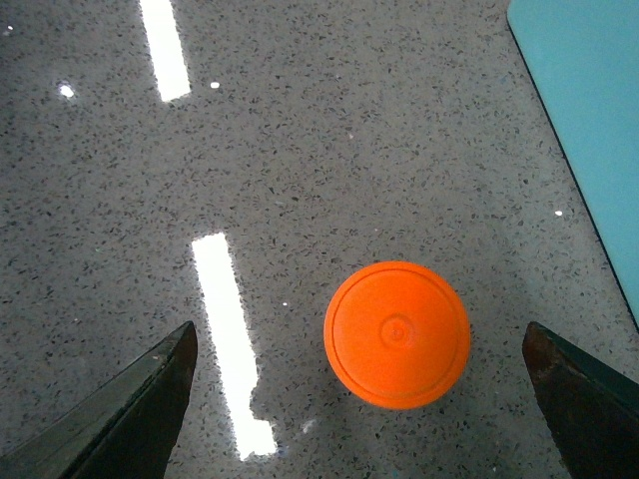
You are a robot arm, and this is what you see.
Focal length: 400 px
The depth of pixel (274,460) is 18 cm.
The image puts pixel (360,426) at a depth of 19 cm.
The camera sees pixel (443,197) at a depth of 21 cm.
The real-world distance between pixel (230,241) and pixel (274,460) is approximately 11 cm.
